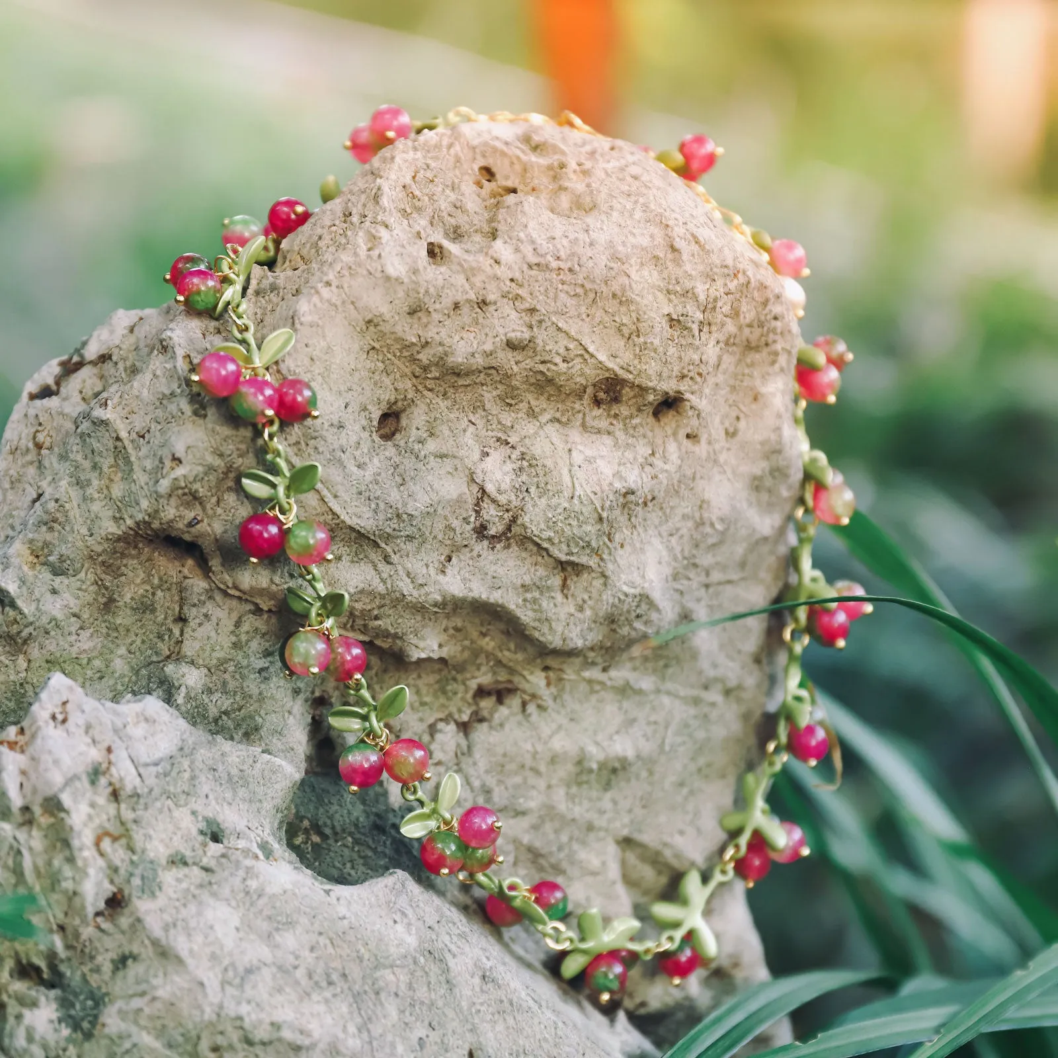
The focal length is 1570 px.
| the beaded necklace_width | 11.1 cm |
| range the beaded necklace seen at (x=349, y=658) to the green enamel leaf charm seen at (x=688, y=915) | 8.3 cm |
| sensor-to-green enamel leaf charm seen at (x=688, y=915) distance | 29.2 cm |
